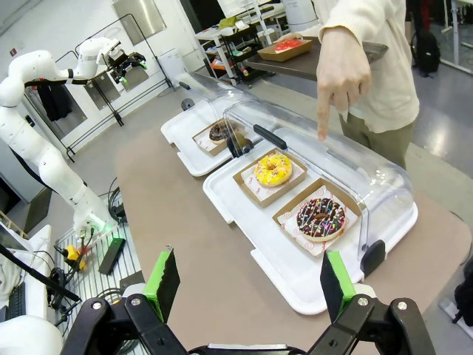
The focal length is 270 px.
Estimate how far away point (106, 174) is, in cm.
277.7
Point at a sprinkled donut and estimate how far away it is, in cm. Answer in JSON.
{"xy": [321, 218], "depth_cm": 49.0}
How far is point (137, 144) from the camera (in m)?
1.105
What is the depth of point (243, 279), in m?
0.504
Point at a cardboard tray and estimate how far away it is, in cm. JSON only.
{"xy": [237, 177], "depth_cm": 67.1}
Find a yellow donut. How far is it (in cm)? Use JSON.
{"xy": [273, 170], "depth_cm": 62.4}
